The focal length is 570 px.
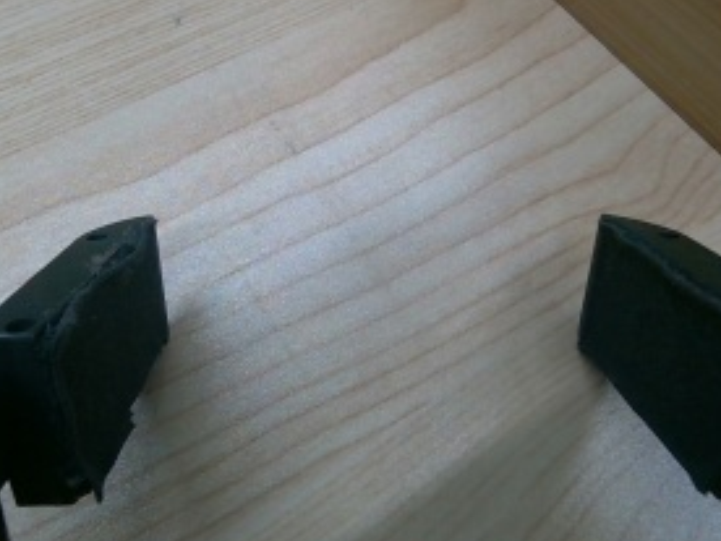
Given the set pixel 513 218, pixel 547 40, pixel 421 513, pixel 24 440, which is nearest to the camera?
pixel 24 440

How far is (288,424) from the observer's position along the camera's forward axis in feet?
0.310

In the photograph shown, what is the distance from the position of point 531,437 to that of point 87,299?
72mm

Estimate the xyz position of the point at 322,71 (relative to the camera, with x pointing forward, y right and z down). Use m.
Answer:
(0.126, -0.009, -0.044)

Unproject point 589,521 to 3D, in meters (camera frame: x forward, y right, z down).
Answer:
(0.091, 0.036, 0.040)

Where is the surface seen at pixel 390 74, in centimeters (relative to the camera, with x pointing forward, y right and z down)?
(12.7, 0.7, -4.4)

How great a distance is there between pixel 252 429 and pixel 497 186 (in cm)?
6.7

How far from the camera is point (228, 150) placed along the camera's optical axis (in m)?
0.116

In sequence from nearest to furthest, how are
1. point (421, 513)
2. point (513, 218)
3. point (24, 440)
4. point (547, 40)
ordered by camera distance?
point (24, 440), point (421, 513), point (513, 218), point (547, 40)

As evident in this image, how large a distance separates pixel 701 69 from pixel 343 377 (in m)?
0.094

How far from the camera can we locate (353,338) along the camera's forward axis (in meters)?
0.101

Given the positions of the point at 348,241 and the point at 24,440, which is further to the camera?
the point at 348,241

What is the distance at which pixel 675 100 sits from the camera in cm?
12.4

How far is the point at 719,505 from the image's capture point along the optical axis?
0.093 meters

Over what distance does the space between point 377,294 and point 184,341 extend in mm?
36

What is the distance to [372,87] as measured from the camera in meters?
0.125

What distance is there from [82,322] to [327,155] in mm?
66

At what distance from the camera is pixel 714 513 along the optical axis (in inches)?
3.62

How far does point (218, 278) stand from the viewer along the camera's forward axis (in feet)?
0.343

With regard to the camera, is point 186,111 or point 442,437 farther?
point 186,111

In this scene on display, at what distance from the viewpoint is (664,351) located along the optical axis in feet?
0.253

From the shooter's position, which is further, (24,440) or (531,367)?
(531,367)

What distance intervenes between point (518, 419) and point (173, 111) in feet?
0.303
